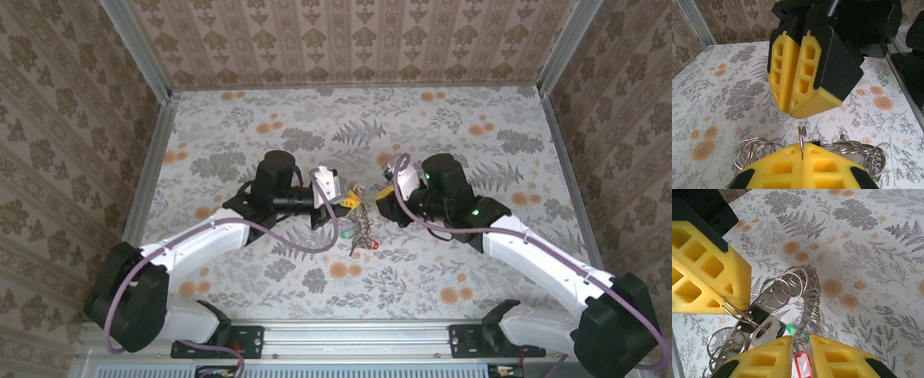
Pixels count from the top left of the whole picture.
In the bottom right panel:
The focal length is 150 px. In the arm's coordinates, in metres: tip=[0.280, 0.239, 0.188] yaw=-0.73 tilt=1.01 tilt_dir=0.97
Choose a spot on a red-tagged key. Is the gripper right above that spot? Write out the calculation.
Red-tagged key: pixel (803, 367)
Where the gripper would land: (822, 364)
Gap right in the picture ≈ -0.030 m
Gap up in the picture ≈ -0.004 m
Picture right, in the arm's axes = (cos(yaw), sin(yaw)) = (cos(-0.73), sin(-0.73)) = (0.745, -0.667)
Picture up, in the arm's axes = (-sin(yaw), cos(yaw)) = (0.667, 0.745)
Move = gap right × picture right + gap up × picture up = -0.030 × (0.745, -0.667) + (-0.004) × (0.667, 0.745) = (-0.025, 0.017) m
New position = tip + move = (0.280, 0.239) + (-0.025, 0.017) = (0.255, 0.256) m
Distance to move = √((-0.025)² + 0.017²) = 0.030 m
Lined up (within 0.02 m)? 0.030 ≥ 0.02, so no
